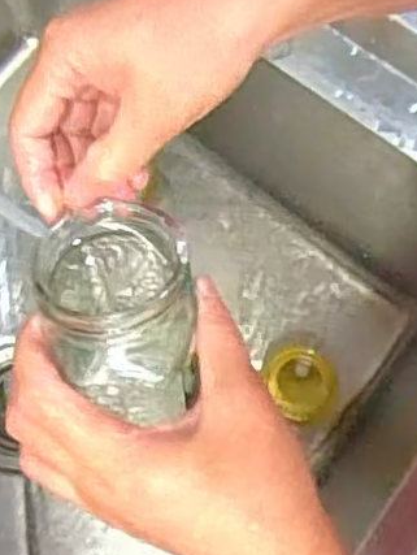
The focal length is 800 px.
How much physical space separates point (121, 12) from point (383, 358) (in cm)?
51.8

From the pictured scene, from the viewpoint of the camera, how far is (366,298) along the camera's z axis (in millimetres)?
767

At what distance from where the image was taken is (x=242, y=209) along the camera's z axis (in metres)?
0.791

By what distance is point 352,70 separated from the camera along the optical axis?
0.529 m

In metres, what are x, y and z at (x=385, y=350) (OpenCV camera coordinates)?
(0.158, 0.062, 0.751)

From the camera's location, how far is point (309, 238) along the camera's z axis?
0.783 m

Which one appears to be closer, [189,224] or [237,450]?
[237,450]

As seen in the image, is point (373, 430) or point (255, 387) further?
point (373, 430)

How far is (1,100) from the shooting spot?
0.807 meters

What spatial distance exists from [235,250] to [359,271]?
11.8cm

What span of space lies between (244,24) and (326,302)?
0.495m

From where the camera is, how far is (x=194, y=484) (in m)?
0.318

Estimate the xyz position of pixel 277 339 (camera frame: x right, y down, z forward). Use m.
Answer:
(0.063, 0.055, 0.768)

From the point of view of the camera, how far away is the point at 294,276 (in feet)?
2.563

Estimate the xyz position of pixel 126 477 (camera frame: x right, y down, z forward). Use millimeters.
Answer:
(-32, 75, 323)

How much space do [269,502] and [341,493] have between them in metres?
0.454

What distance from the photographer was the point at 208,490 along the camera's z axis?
1.041 ft

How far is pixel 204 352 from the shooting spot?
341mm

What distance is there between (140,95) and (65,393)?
0.397 feet

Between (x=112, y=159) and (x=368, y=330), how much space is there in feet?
1.593
